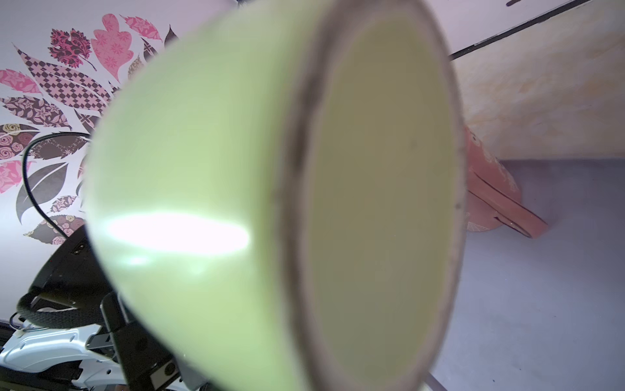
Is the fingertip distance to the pink mug shorter than 0.1 m?
=> No
